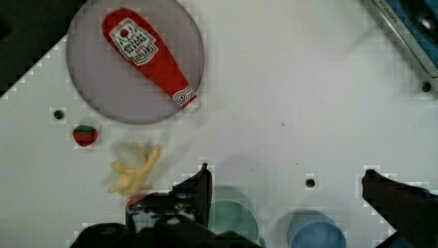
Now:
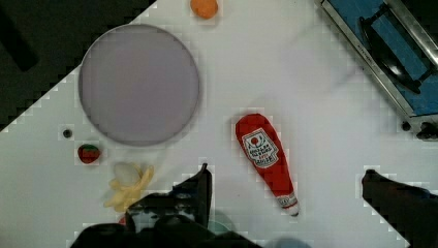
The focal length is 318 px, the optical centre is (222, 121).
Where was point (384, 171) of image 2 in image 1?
hidden
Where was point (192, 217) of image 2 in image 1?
on the gripper
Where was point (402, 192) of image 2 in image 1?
on the gripper
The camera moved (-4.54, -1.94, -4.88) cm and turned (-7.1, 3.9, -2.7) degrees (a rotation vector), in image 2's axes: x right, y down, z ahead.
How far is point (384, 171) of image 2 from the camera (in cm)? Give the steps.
In image 1: hidden, so can't triangulate
Depth by eye ≈ 65.2 cm
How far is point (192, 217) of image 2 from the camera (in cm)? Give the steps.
In image 1: it moves with the camera, so can't triangulate
Depth by eye ≈ 11.1 cm
